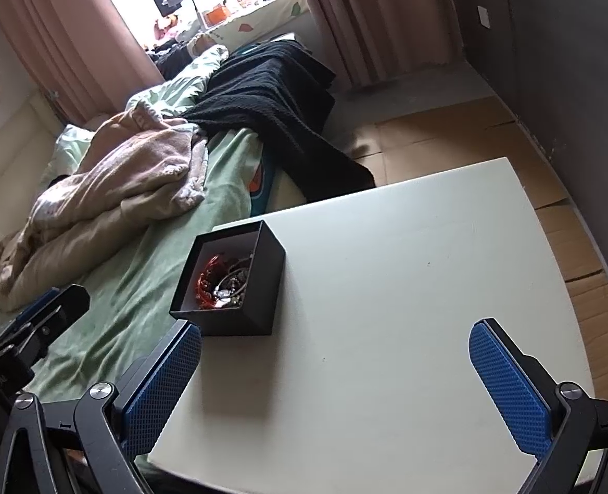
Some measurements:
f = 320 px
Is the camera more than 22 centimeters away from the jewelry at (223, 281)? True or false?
true
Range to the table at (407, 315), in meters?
approximately 0.273 meters
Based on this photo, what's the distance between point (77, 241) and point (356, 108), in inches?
approximately 51.6 inches
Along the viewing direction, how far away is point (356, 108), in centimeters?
approximately 143.0 centimeters
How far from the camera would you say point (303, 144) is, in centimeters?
approximately 85.7 centimeters
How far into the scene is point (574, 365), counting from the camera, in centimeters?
approximately 16.8 centimeters
